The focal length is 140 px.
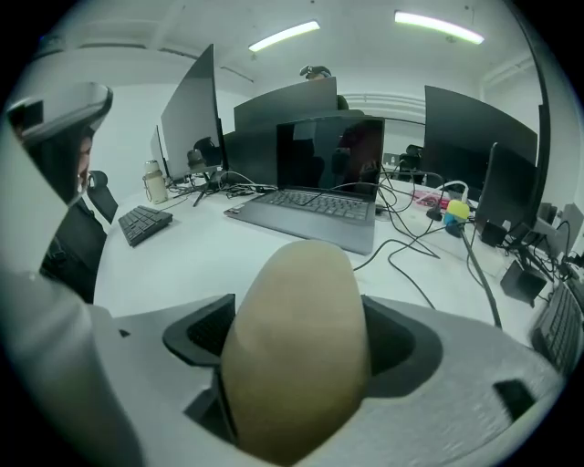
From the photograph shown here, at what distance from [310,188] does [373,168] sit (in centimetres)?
18.7

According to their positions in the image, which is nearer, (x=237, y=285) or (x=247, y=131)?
(x=237, y=285)

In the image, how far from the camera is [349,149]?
12.25 inches

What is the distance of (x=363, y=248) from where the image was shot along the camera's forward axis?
185mm

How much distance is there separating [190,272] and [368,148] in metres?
0.440

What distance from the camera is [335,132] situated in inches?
12.18

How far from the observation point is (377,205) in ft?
1.039

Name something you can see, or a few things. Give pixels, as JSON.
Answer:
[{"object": "glasses case", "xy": [297, 351]}]

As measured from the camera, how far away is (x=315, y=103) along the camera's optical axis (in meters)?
0.450

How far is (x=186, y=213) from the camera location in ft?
1.158

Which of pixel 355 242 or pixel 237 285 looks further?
pixel 355 242

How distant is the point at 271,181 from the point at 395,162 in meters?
2.922

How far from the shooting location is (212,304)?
6.4 centimetres

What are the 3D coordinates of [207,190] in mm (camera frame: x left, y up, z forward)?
(406, 188, 576)

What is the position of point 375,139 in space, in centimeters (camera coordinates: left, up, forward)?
(-19.9, 22.1, 26.8)

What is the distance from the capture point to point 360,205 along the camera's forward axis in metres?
0.310

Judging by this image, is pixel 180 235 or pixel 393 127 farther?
pixel 393 127

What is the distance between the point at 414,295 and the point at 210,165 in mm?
522
